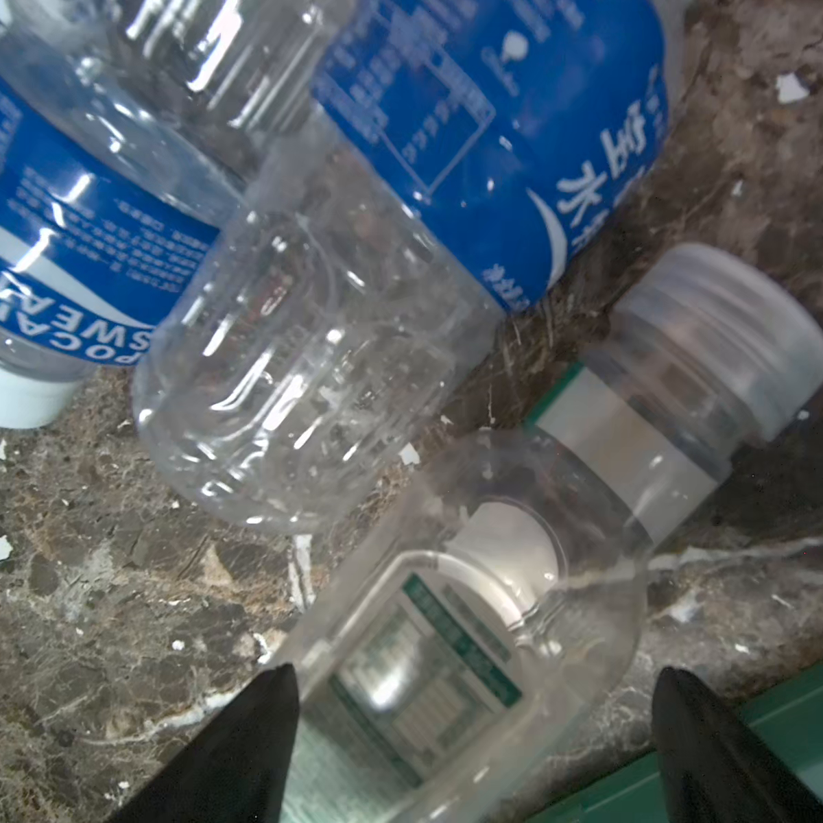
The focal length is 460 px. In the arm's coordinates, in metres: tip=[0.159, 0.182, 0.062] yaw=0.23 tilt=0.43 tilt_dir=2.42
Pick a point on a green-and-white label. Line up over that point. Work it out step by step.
Green-and-white label: pixel (463, 642)
Spot straight below the gripper: (468, 689)
Gap right in the picture ≈ 0.001 m
Gap up in the picture ≈ 0.014 m
Picture right, in the arm's axes = (cos(yaw), sin(yaw)) = (cos(0.23), sin(0.23)) = (0.974, 0.228)
Picture up, in the arm's axes = (-sin(yaw), cos(yaw)) = (-0.228, 0.974)
Move = gap right × picture right + gap up × picture up = 0.001 × (0.974, 0.228) + 0.014 × (-0.228, 0.974) = (-0.002, 0.014) m
Goal = tip + move = (0.159, 0.182) + (-0.002, 0.014) = (0.157, 0.196) m
Distance to move = √((-0.002)² + 0.014²) = 0.014 m
Lined up before the move (within 0.02 m)? 0.014 < 0.02, so yes
